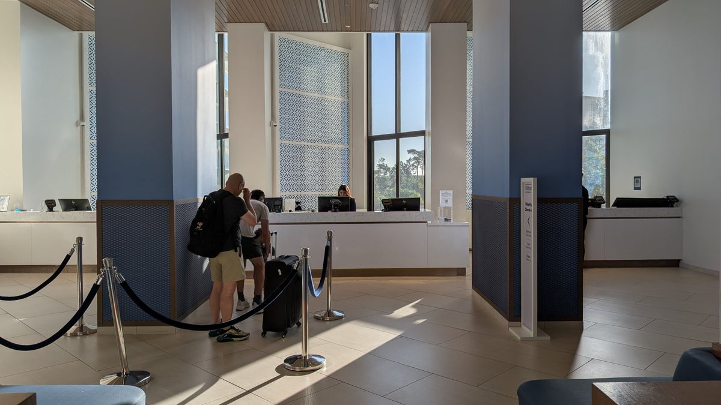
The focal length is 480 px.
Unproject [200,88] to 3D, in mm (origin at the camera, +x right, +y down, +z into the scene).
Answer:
(-1906, -1359, 5738)

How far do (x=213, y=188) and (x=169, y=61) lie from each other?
2011mm

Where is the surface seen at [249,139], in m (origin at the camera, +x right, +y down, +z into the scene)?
(-2.38, -1.36, 10.37)

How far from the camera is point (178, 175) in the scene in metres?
5.00

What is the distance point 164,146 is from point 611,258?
8.10m

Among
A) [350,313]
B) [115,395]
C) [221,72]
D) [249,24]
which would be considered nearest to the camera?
[115,395]

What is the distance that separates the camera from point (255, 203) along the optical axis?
5.86 metres

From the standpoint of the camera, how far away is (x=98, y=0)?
474 centimetres

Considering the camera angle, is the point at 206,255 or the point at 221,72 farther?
the point at 221,72

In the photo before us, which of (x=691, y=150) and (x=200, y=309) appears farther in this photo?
(x=691, y=150)

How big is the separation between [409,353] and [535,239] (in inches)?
63.2

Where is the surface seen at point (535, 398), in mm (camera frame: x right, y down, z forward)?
(824, 921, 2268)

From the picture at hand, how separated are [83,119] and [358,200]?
23.0 feet

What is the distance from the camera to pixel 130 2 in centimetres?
475

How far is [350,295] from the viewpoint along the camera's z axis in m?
6.65

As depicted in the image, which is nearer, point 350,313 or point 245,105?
point 350,313

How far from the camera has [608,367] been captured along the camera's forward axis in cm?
387

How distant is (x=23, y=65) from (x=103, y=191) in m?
6.66

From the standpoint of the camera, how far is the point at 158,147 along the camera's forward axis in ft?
15.8

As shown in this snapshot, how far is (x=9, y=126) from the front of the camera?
30.6ft

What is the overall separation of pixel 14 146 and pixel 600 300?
1063cm

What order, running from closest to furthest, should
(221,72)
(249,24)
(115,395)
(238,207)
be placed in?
(115,395) → (238,207) → (249,24) → (221,72)

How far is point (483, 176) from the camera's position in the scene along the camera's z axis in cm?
612
